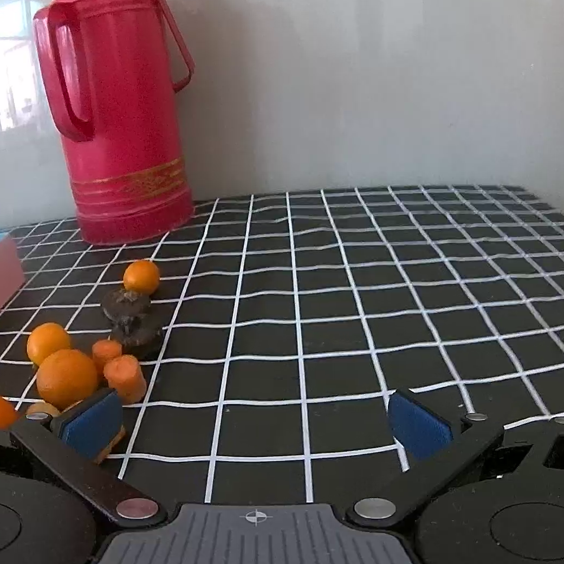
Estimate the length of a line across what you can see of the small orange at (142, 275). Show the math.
Physical size ≈ 3.1 cm
Edges: (124, 271), (159, 280)
Apparent size = √((159 − 124)² + (280 − 271)²) = 36 px
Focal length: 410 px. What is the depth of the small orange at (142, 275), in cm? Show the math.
Distance = focal length × physical size / apparent size = 410 × 3.1 / 36 = 35.3 cm
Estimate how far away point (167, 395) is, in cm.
23.7
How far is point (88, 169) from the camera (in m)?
0.417
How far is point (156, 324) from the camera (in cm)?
27.5
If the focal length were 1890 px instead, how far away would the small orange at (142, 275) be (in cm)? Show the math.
Distance = focal length × physical size / apparent size = 1890 × 3.1 / 36 = 162.8 cm
